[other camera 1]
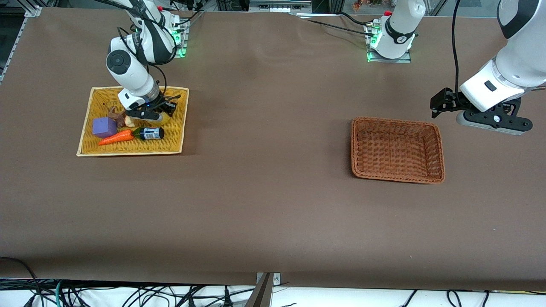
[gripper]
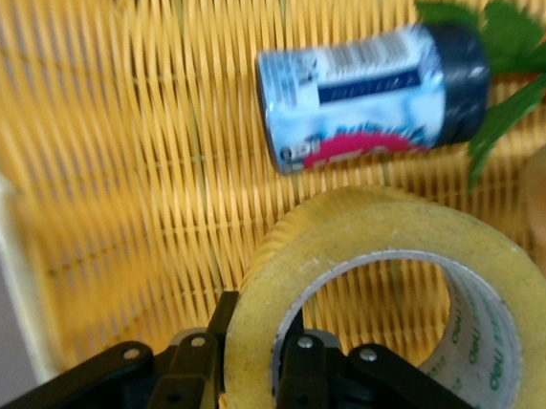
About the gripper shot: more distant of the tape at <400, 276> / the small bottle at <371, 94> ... tape
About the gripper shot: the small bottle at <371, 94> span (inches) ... 3.1
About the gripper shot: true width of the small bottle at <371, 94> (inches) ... 1.6
